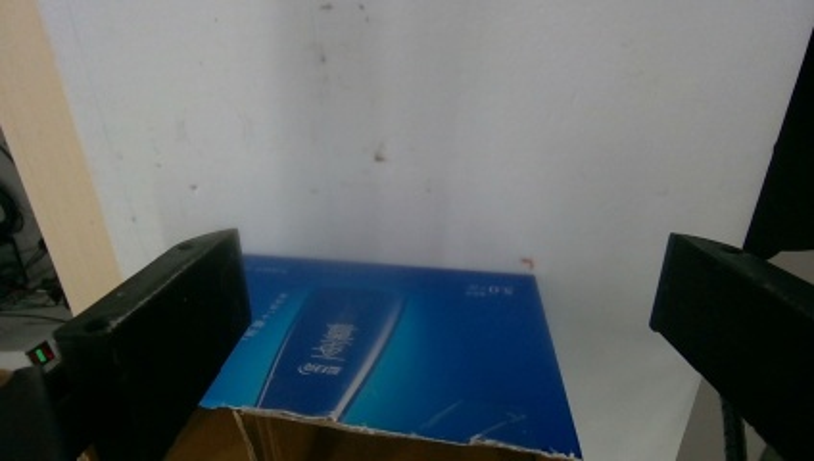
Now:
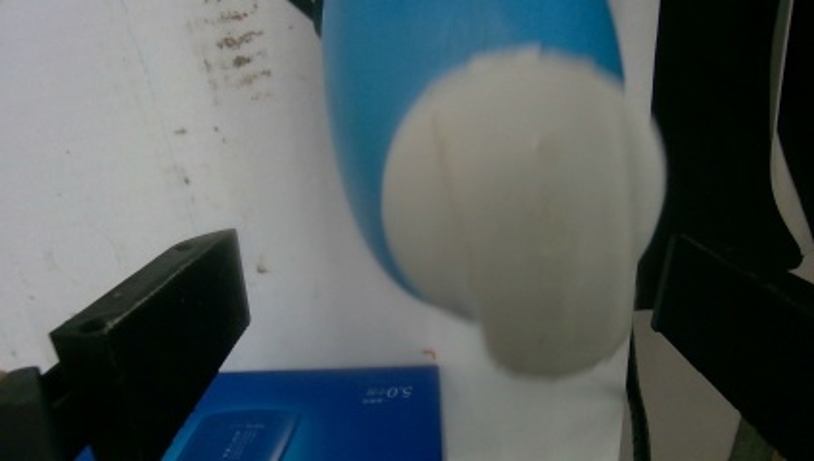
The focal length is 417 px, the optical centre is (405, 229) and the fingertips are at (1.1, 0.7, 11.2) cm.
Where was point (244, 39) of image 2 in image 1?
out of view
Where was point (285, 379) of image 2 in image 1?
[385, 270]
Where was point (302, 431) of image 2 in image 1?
[409, 312]
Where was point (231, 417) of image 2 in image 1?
[338, 294]
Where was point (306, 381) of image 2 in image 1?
[406, 273]
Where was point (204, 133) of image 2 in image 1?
[349, 10]
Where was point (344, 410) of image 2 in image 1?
[448, 298]
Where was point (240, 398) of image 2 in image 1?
[346, 276]
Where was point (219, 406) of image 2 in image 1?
[326, 281]
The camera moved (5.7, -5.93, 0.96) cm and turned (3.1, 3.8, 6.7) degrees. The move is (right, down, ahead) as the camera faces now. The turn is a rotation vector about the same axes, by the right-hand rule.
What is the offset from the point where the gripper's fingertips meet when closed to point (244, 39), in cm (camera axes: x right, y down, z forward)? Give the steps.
In image 1: out of view, so can't triangulate
Depth by eye: about 23.9 cm
Right of the camera = (x - centre x) * depth / focal length = (244 - 405) * 23.9 / 417 = -9.2 cm
Down from the camera = (y - centre y) * depth / focal length = (39 - 229) * 23.9 / 417 = -10.9 cm
From the fingertips = (right, down, depth) - fingertips = (-9.2, -10.9, 23.9) - (1.1, 0.7, 11.2) = (-10.3, -11.6, 12.7) cm
If I closed now, would that point be between the fingertips? no
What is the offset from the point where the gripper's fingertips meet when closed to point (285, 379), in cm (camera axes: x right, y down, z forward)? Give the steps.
In image 1: (385, 270)
Lens distortion: small
Without the rotation = (385, 270) rotated by (-3.1, -3.8, -6.7) degrees = (363, 297)
Parallax in y = 297 - 379 = -82 px
Pixels from centre = 297 - 229 = 68 px
Depth = (focal length * move down - pixels from centre * move ahead) / parallax = (417 * (-5.93) - 68 * 0.96) / (-82) = (-2472.81 - 65.28) / (-82) = -2538.09 / (-82) = 31.0 cm
Right of the camera = (x - centre x) * depth / focal length = (285 - 405) * 31.0 / 417 = -8.9 cm
Down from the camera = (y - centre y) * depth / focal length = (379 - 229) * 31.0 / 417 = 11.2 cm
From the fingertips = (right, down, depth) - fingertips = (-8.9, 11.2, 31.0) - (1.1, 0.7, 11.2) = (-10.0, 10.5, 19.8) cm
If I closed now, would that point be between the fingertips? no
